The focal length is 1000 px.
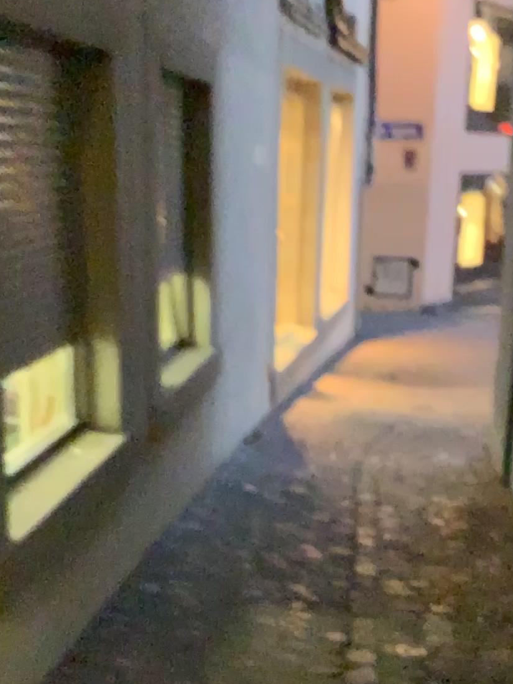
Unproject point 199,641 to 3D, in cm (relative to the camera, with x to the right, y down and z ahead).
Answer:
(-17, 89, 294)

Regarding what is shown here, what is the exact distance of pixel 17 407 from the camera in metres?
3.05

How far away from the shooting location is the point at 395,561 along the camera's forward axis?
3717 millimetres

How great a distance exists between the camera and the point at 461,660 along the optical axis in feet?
9.40

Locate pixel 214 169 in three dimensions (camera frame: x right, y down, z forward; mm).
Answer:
(-194, -787, 4657)

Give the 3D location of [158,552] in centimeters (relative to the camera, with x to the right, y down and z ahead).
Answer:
(-36, 77, 367)

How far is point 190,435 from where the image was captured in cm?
439

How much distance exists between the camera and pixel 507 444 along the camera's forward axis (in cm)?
480

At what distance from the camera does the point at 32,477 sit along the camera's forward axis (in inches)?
105

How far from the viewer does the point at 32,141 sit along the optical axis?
2.69 m

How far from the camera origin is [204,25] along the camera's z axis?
4257 mm

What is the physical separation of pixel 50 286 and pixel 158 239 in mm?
992

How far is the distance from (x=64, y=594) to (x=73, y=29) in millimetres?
1522

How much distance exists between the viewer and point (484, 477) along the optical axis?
4.88 metres
